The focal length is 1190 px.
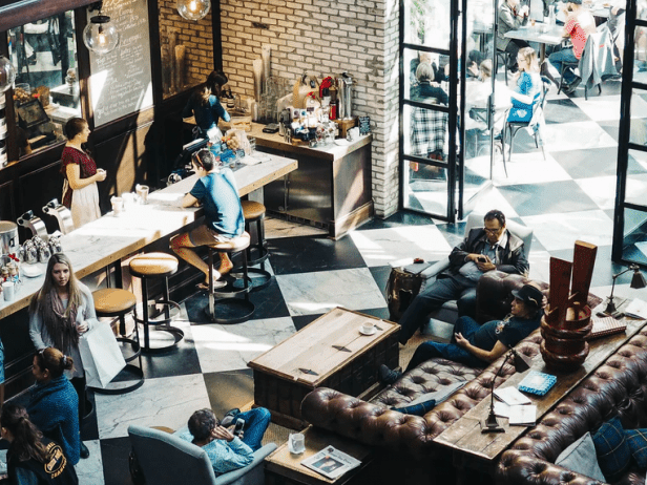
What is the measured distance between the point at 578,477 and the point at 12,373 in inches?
173

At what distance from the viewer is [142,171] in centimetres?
1214

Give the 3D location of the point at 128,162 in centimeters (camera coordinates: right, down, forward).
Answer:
(-194, -80, 1193)

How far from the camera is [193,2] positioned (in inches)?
412

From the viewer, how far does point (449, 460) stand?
289 inches

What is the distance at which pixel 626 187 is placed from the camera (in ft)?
35.5

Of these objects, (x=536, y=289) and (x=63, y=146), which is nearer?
(x=536, y=289)

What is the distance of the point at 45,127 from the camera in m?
11.0

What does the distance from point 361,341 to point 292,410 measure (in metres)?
0.73

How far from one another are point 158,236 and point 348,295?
1.90 m

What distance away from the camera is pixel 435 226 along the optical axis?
39.4 ft

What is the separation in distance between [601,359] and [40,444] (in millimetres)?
3754

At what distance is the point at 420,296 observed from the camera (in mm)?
9519

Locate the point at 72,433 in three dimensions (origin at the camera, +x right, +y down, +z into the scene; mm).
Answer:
(-1506, 1146, 7229)

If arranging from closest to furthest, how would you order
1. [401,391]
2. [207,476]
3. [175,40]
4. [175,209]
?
[207,476] < [401,391] < [175,209] < [175,40]

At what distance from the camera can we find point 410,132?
12.0m

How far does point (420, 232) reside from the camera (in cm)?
1187

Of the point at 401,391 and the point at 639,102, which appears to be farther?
the point at 639,102

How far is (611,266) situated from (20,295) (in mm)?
5445

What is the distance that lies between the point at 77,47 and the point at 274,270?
2.77 meters

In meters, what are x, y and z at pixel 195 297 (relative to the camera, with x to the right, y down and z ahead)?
(-1.15, 0.49, 10.75)

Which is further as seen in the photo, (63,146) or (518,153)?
(518,153)

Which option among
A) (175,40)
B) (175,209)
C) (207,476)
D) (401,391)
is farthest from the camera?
(175,40)
